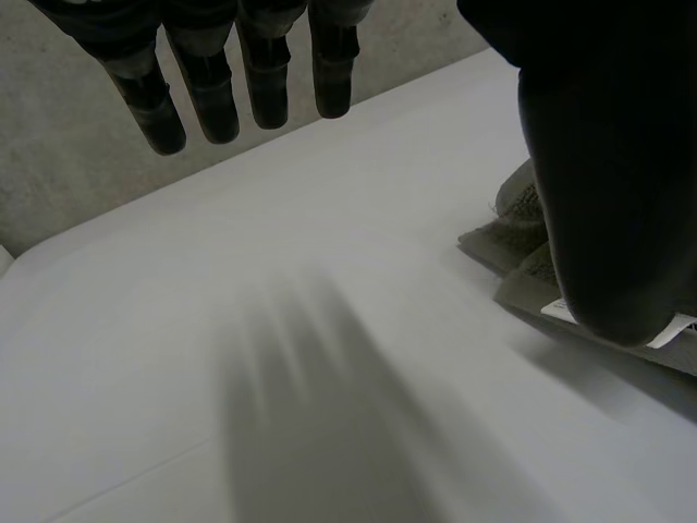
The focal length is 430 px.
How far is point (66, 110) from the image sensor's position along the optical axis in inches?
22.80

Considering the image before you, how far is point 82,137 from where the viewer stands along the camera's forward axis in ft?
1.973

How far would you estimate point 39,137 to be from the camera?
58.3cm

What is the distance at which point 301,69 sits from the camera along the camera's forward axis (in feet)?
2.114

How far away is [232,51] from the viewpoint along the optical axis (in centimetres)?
61.9

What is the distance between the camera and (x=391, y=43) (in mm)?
676

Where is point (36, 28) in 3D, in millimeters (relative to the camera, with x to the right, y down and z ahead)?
(-388, -293, 526)

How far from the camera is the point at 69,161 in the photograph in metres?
0.608

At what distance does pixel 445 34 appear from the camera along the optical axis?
687 mm

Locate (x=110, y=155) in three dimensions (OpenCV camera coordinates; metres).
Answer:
(-0.351, -0.162, 0.624)

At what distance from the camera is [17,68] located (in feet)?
1.766
